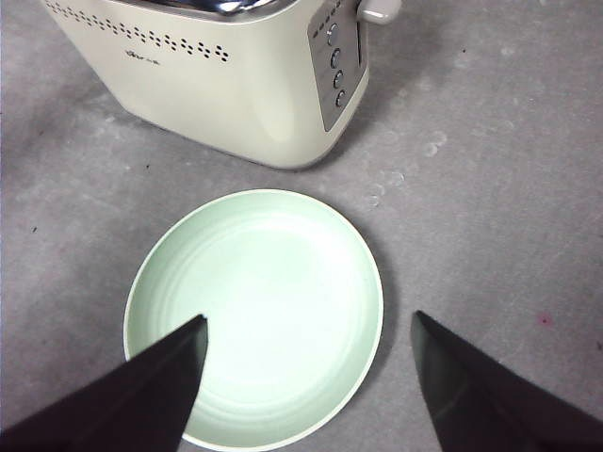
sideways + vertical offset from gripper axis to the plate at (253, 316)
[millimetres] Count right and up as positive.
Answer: [-45, -121]
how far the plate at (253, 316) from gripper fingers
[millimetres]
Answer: 228
